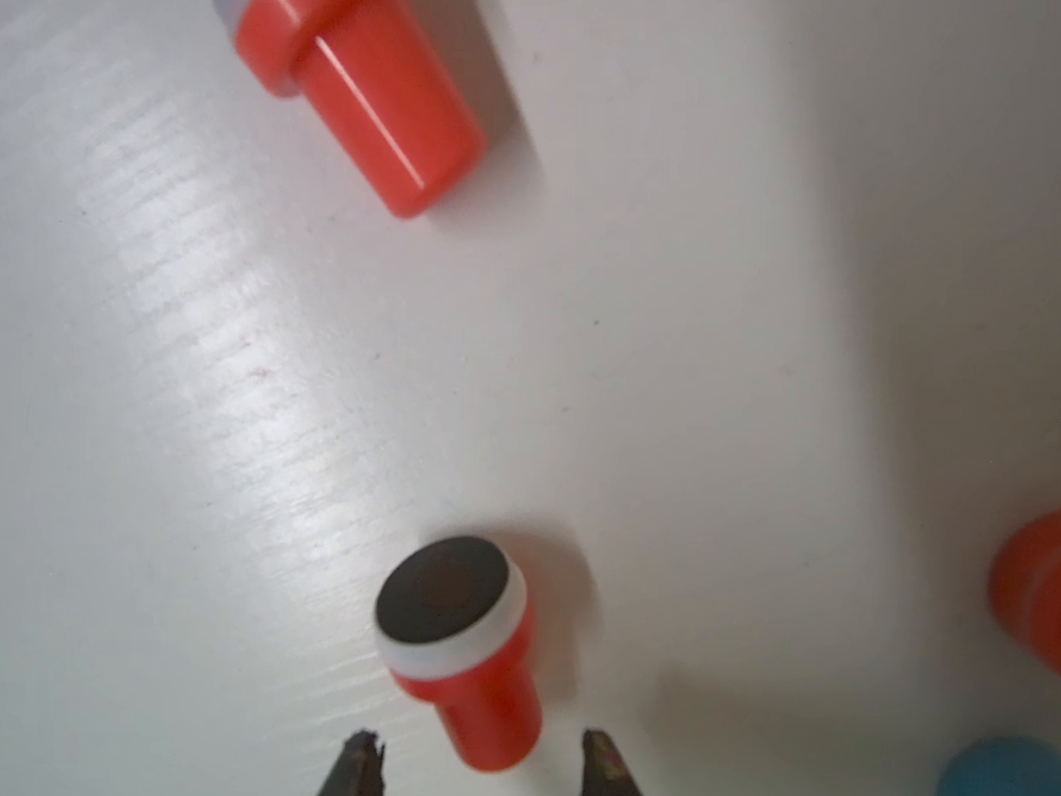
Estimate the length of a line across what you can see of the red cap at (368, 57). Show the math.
Physical size ≈ 2.3 cm
Endpoints: (277, 94), (424, 35)
Size in pixels = √((424 − 277)² + (94 − 35)²) = 158 px
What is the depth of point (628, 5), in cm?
8.7
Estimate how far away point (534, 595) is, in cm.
11.3
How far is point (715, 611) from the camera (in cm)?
11.2
